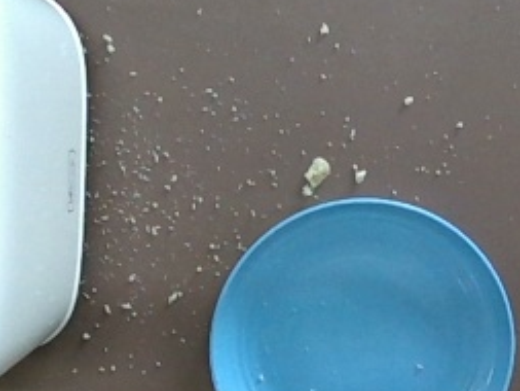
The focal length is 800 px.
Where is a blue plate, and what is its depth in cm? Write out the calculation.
Location: (364, 340)
Edge pixels: (210, 345), (514, 345)
Apparent span = 514 - 210 = 304 px
Physical span ~ 19.6 cm
Depth = focal length * physical span / apparent span = 800 * 19.6 / 304 = 51.6 cm
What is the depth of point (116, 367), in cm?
53.7
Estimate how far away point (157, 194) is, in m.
0.518
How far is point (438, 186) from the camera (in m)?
0.521
